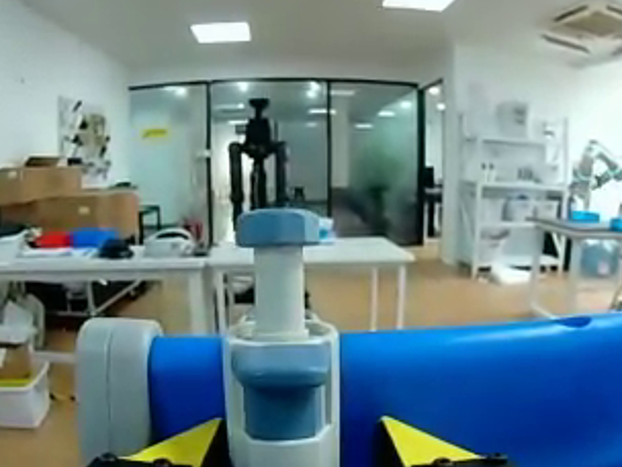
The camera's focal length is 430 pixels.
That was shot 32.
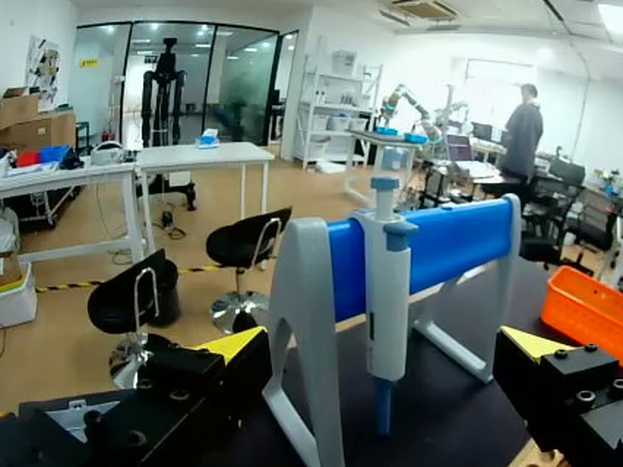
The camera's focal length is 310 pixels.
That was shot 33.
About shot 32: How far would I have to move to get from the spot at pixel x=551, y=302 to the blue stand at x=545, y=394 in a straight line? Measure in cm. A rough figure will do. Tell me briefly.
About 383 centimetres.
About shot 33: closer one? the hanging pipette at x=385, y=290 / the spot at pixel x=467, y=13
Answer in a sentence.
The nearer one is the hanging pipette at x=385, y=290.
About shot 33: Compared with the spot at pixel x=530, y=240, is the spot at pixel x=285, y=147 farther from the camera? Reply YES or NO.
YES
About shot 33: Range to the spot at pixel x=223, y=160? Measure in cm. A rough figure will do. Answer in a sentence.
I'd say 159 centimetres.
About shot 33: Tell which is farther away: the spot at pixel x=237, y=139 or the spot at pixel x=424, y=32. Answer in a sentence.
The spot at pixel x=237, y=139 is the farther one.
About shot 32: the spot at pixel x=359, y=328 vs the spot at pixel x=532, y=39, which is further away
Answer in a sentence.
My answer is the spot at pixel x=532, y=39.
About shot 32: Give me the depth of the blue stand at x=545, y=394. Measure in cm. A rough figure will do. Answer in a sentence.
The depth is 11 centimetres.
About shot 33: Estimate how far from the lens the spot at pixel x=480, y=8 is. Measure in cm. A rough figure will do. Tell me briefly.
259 centimetres or so.
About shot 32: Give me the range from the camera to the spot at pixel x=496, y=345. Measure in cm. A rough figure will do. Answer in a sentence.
I'd estimate 12 centimetres.
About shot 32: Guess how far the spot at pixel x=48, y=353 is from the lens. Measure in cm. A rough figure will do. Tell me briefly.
Depth: 190 centimetres.
